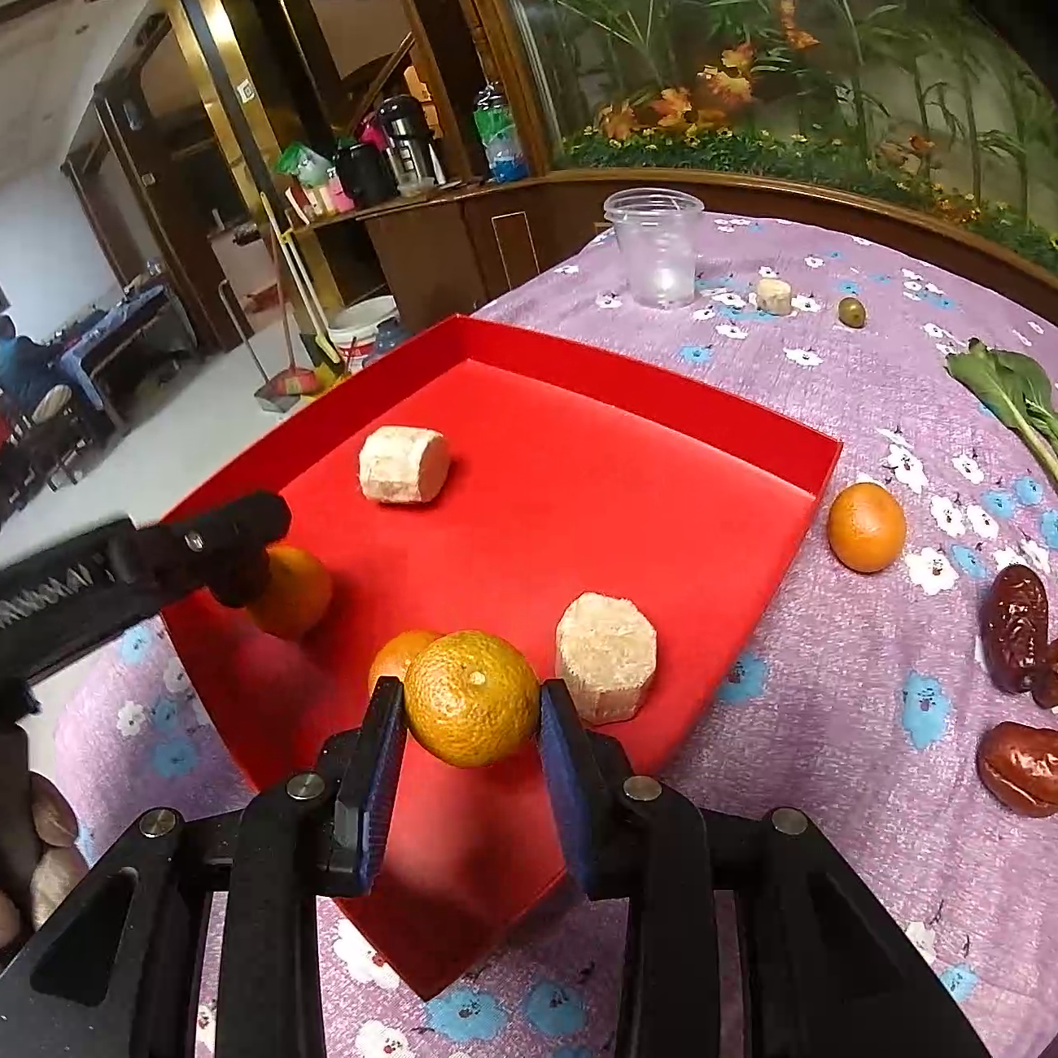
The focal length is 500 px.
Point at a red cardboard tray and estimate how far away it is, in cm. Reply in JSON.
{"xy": [636, 505], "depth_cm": 20.0}
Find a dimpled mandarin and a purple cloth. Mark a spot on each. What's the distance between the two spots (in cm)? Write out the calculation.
Dimpled mandarin: at (470, 697), depth ≈ 10.6 cm
Purple cloth: at (838, 732), depth ≈ 12.1 cm
Difference in the image plane ≈ 12.2 cm
Depth difference = 12.1 − 10.6 = 1.5 cm
Total distance = √(difference in the image plane² + depth difference²) = √(12.2² + 1.5²) = 12.3 cm
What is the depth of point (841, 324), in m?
0.267
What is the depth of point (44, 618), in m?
0.069
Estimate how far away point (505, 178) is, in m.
1.112
